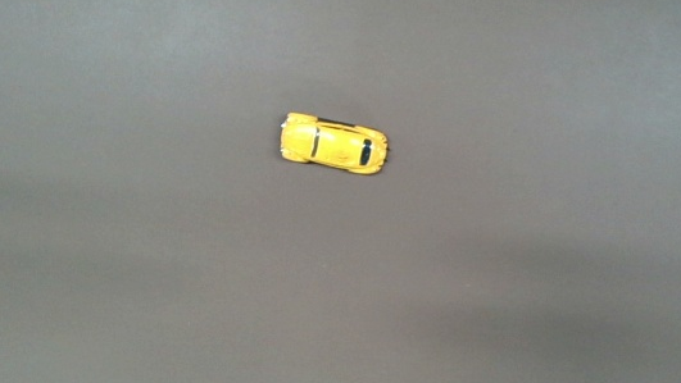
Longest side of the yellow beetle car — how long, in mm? 107
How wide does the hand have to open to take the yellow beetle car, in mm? 43
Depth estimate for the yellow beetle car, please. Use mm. 481
